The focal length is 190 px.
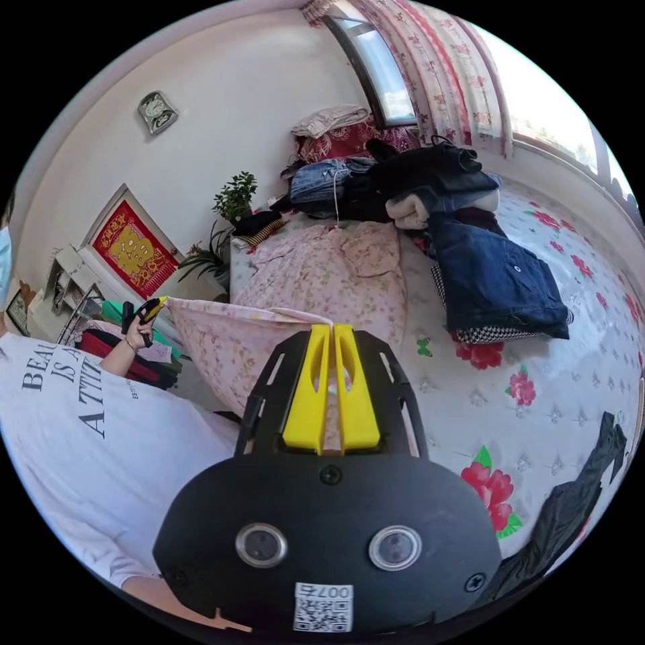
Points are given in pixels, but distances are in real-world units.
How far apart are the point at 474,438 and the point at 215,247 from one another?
2239 millimetres

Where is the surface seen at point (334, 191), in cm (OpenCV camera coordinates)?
(5.9, -71.7, 83.3)

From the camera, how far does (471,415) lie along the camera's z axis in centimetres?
30.4

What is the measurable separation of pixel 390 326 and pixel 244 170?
199.0 centimetres

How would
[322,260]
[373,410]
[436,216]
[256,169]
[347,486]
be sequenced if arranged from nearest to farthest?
[347,486] → [373,410] → [436,216] → [322,260] → [256,169]

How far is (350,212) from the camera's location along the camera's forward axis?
0.896 m

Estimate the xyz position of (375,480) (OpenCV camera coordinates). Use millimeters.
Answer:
(15, 43, 42)

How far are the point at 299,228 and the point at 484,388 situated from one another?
3.880 feet

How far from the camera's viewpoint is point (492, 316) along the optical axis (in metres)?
0.270

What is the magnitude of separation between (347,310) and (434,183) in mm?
447

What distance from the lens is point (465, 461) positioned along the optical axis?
10.15 inches

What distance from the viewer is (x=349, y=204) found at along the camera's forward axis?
86.3cm

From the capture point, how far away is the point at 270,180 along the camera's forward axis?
150.8 cm

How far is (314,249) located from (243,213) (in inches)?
35.74

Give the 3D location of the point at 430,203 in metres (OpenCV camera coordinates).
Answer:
(0.297, -0.348, 0.406)

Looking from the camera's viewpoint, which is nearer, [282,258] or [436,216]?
[436,216]

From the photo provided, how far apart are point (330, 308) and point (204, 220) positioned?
6.032 ft

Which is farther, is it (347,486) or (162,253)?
(162,253)

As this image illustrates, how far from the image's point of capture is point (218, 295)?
195.1cm

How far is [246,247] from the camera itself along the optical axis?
1.171 m

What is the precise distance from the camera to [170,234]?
142.2cm

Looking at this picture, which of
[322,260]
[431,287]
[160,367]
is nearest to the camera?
[431,287]
